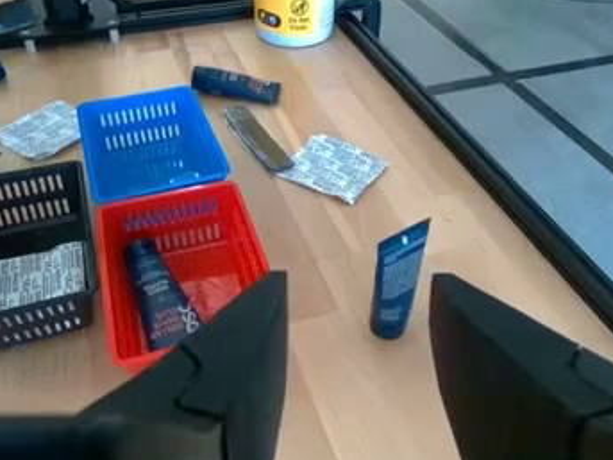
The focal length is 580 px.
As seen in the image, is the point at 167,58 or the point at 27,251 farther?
the point at 167,58

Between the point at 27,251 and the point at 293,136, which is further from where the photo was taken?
the point at 293,136

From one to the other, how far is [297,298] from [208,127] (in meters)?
0.177

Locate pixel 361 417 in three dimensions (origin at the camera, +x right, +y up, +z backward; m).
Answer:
(0.037, -0.126, -0.397)

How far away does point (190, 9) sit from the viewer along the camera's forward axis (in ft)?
2.657

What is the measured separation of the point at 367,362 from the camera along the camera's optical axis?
428 mm

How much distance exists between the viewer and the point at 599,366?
7.2 centimetres

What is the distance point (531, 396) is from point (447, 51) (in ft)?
8.859

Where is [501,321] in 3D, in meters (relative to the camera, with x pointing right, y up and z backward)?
(0.028, -0.013, -0.085)

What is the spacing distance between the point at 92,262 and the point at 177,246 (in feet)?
0.233

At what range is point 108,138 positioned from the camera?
0.577 metres

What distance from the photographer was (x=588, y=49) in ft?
8.644

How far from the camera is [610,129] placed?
2155 millimetres

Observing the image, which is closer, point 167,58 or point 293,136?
point 293,136

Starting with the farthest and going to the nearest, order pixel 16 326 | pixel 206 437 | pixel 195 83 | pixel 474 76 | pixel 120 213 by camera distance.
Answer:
pixel 474 76
pixel 195 83
pixel 120 213
pixel 16 326
pixel 206 437

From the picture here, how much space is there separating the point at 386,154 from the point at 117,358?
0.354 metres

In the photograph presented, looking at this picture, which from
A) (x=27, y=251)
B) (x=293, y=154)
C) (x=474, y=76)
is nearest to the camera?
(x=27, y=251)

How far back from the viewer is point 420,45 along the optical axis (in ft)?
8.541

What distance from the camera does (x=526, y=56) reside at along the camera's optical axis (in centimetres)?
256.7

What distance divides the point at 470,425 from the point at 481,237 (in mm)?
459

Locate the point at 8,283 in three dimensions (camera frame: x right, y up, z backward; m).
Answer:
(-0.236, -0.042, -0.461)

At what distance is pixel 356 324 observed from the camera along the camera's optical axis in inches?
17.84

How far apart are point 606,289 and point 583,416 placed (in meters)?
0.464
